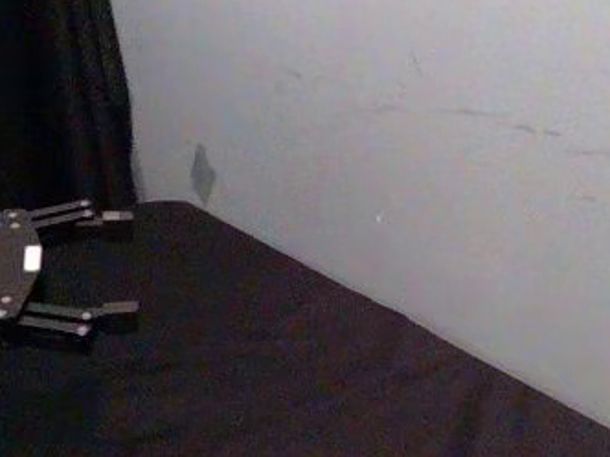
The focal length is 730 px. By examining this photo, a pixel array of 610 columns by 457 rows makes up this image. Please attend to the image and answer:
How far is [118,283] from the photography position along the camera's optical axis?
0.708 meters

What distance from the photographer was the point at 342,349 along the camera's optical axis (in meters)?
0.553

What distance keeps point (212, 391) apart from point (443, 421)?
166mm

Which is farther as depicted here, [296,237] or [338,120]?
[296,237]

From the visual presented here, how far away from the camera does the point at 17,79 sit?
988 mm

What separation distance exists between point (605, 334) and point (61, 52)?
788 mm

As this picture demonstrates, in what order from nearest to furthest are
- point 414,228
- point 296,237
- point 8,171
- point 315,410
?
point 315,410 → point 414,228 → point 296,237 → point 8,171

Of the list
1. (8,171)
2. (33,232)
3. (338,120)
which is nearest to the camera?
(33,232)

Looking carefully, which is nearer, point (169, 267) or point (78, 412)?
point (78, 412)

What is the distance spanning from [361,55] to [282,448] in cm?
30.9

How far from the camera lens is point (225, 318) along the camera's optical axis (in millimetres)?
621

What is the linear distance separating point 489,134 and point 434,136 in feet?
0.179

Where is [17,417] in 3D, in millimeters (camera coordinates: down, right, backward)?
(131, -198, -497)

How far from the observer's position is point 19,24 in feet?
3.200

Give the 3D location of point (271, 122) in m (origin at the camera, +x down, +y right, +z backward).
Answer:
(-0.101, -0.032, -0.720)

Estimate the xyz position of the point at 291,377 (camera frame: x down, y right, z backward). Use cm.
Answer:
(10.9, -1.0, -52.1)

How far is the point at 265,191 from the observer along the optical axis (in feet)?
2.517

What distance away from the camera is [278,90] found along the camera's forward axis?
2.283 feet

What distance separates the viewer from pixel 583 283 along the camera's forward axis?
0.443 m

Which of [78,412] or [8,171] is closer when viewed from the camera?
[78,412]

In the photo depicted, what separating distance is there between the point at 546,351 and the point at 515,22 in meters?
0.213

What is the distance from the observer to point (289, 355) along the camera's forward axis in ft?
1.815

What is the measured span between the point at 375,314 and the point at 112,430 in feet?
0.768
